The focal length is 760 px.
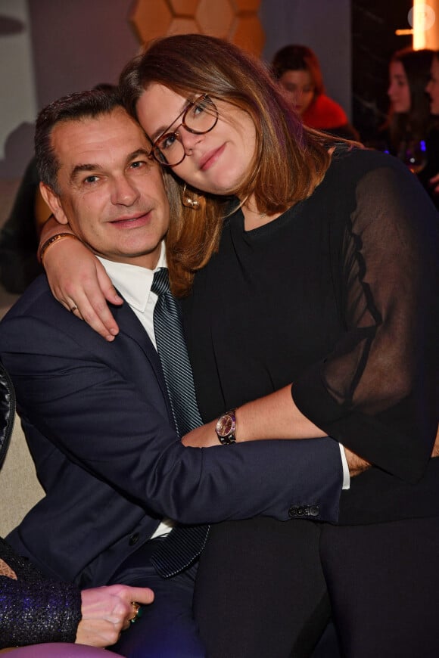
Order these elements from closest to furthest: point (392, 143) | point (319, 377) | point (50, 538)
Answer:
point (319, 377) → point (50, 538) → point (392, 143)

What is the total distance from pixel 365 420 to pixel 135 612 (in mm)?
635

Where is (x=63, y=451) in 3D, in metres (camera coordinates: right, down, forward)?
(-0.37, 0.30, 1.83)

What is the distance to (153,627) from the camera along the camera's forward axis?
5.19 feet

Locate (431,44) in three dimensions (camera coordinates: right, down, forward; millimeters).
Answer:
(1704, -2288, 6121)

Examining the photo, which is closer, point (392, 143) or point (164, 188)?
point (164, 188)

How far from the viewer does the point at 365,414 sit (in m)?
1.45

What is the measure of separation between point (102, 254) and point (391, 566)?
1025mm

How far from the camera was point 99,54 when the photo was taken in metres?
5.49

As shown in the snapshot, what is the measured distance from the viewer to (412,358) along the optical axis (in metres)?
1.43

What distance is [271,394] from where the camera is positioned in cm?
156

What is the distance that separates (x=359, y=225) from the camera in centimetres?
150

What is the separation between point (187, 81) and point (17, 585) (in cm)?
107

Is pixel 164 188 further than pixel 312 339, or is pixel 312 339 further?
pixel 164 188

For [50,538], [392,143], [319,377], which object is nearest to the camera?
[319,377]

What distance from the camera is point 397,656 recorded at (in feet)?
4.61

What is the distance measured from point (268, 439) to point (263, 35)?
5859mm

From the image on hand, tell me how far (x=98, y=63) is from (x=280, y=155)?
168 inches

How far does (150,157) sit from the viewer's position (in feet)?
6.22

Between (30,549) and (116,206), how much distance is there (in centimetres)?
84

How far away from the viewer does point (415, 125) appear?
4113 mm

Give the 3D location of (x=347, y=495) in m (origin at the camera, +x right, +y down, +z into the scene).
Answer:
(0.26, 0.34, 1.56)
